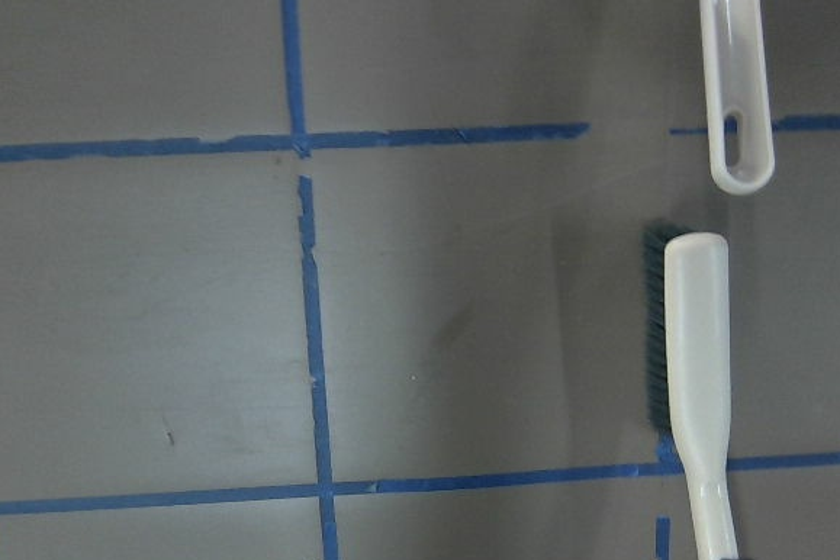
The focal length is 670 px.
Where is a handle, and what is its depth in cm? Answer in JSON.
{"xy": [731, 16], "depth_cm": 35.0}
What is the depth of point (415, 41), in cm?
35.0
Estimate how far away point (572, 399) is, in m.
0.413
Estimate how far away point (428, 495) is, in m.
0.430
